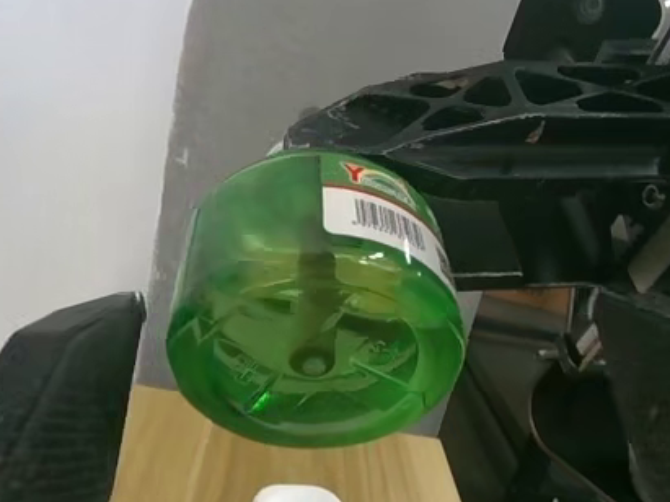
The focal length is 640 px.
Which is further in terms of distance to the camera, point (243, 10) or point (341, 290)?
point (243, 10)

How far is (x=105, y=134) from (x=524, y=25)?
367mm

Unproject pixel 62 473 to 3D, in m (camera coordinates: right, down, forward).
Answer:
(-0.029, 0.024, 0.068)

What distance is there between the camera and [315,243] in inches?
3.55

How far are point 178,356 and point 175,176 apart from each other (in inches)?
23.36

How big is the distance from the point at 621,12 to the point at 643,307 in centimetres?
9.6

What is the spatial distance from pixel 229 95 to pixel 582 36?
0.52 m

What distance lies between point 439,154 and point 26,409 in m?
0.07

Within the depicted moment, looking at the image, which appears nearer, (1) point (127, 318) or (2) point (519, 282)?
(1) point (127, 318)

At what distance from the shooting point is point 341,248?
3.53 inches

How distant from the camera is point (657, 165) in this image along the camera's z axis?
12.5 cm

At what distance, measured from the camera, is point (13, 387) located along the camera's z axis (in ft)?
0.22

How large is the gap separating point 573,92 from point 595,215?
0.03 meters

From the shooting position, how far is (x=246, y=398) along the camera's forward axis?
0.10 metres

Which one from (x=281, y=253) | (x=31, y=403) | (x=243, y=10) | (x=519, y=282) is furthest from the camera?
(x=243, y=10)

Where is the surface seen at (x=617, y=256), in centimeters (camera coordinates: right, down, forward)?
(6.0, 0.1, 14.0)

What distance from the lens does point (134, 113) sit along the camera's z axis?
1.750 feet

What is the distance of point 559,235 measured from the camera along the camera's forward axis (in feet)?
0.44

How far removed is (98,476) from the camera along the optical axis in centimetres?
7.8

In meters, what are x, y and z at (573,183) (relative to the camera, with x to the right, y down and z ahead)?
(0.043, -0.012, 0.119)

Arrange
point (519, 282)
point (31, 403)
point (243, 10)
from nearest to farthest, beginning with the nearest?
point (31, 403)
point (519, 282)
point (243, 10)

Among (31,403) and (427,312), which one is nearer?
(31,403)

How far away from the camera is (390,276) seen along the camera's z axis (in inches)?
3.61
